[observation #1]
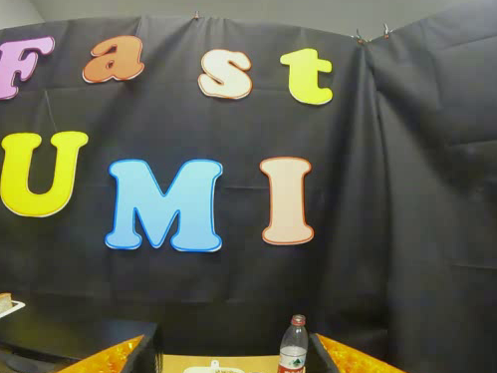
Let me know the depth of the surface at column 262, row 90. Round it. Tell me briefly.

It's 1.05 m away.

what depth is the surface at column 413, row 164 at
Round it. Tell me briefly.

Estimated at 0.87 m.

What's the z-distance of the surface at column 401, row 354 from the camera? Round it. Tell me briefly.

It's roughly 0.71 m from the lens.

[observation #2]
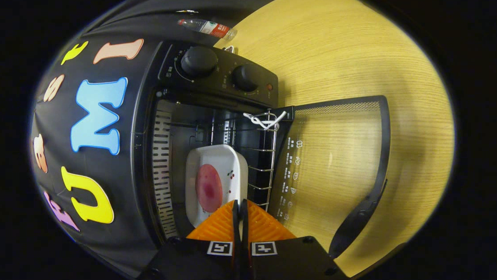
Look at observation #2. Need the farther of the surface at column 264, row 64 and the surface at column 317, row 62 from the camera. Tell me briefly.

The surface at column 264, row 64 sits farther back.

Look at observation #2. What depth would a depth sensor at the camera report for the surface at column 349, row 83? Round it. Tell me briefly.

Approximately 0.11 m.

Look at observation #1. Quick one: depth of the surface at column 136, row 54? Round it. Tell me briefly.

It's 1.04 m away.

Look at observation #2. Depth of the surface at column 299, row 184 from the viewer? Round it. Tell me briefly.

0.16 m.

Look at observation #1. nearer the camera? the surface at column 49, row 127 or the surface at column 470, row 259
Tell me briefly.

Pretty sure it's the surface at column 470, row 259.

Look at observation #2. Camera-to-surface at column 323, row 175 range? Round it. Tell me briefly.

It's about 0.14 m away.

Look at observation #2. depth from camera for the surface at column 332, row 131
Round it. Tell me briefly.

0.13 m or so.

